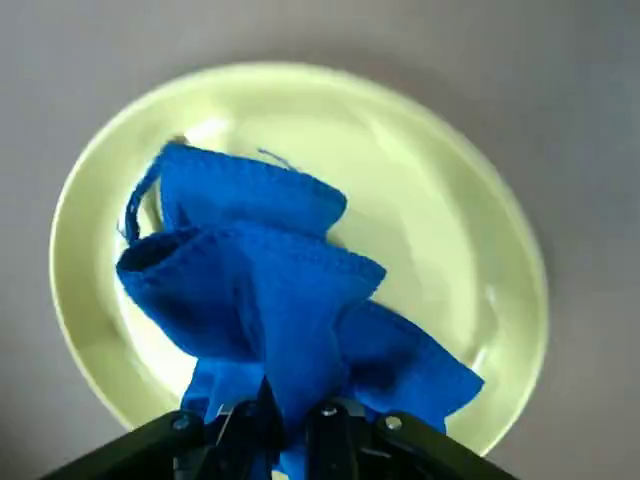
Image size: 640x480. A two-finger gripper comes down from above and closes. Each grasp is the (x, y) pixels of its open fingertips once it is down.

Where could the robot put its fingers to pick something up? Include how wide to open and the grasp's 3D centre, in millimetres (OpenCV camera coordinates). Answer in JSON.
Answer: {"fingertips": [[271, 31], [285, 205]], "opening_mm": 55, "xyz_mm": [-14, -39, 128]}

